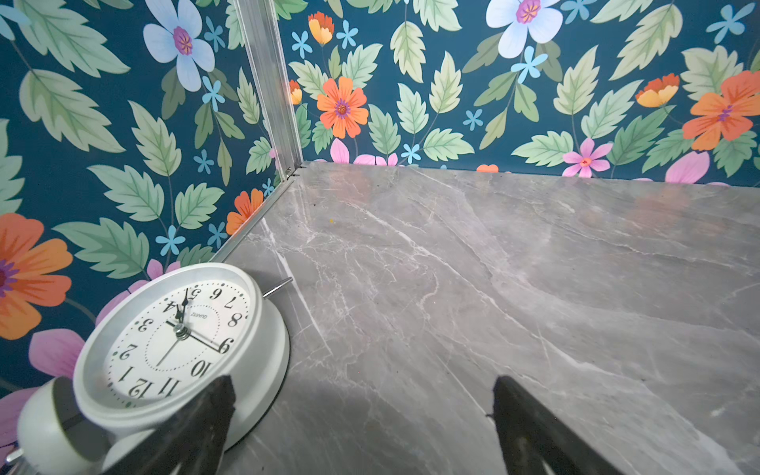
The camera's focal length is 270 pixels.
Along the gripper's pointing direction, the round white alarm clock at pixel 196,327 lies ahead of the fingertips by 7 cm.
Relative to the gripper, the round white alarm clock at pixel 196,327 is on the left.
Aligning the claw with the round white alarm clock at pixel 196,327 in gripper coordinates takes 10 cm to the left and 3 cm down.
